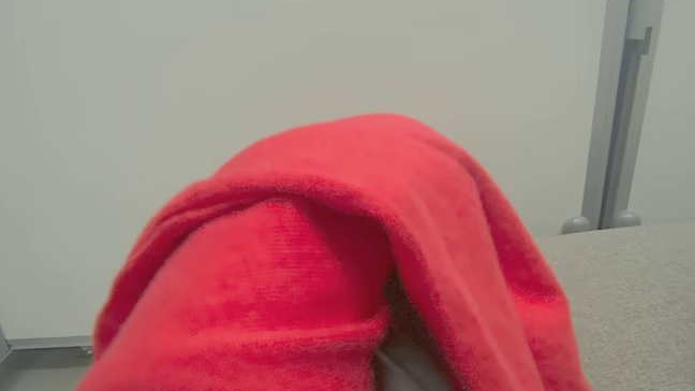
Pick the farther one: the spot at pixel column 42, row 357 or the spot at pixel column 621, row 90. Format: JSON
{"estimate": "spot at pixel column 42, row 357"}
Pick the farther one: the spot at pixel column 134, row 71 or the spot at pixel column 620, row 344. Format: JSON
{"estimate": "spot at pixel column 134, row 71"}
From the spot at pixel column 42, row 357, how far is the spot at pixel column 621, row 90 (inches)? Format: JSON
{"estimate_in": 39.0}
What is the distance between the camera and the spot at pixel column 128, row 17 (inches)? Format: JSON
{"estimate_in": 24.6}
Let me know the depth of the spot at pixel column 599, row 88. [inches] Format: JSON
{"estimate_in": 26.9}
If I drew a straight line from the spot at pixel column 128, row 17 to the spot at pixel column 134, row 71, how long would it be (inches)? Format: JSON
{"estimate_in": 2.6}
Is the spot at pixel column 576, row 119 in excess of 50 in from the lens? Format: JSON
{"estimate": false}
